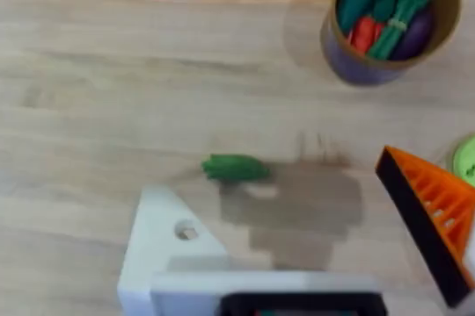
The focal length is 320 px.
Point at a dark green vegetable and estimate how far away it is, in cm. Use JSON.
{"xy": [231, 167], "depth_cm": 45.4}
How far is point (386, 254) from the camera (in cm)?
42.7
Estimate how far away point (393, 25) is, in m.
0.408
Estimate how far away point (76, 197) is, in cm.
49.1
